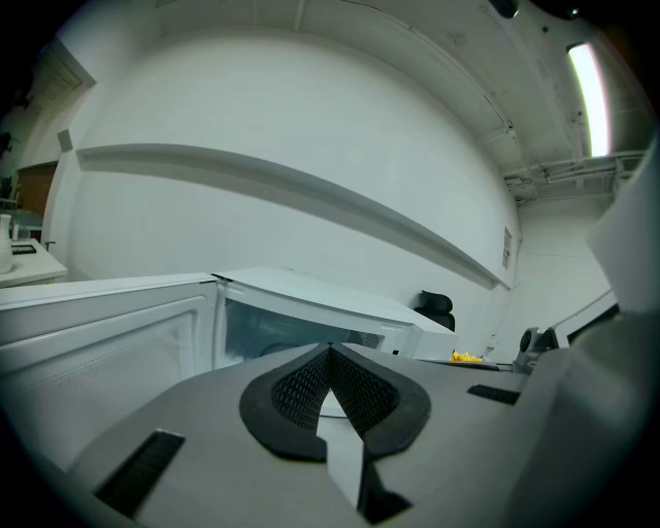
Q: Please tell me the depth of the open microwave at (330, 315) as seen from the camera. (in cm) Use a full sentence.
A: Along the camera's viewing axis, the open microwave at (330, 315) is 23.6 cm out.
